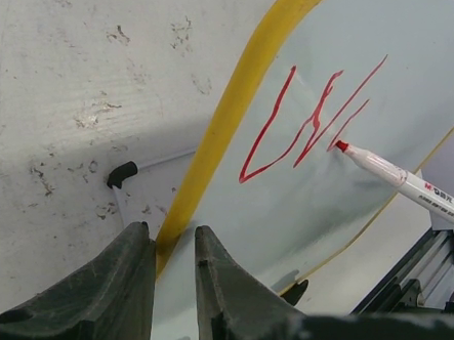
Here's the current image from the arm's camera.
relative to the white marker at (x=408, y=182), is the whiteboard at (x=386, y=41) down or up in the photo
up
Which side of the jaws is the whiteboard at (x=386, y=41) on in the picture, left or right?
right
In the frame, is the white marker at (x=408, y=182) right or left of the jaws?
right
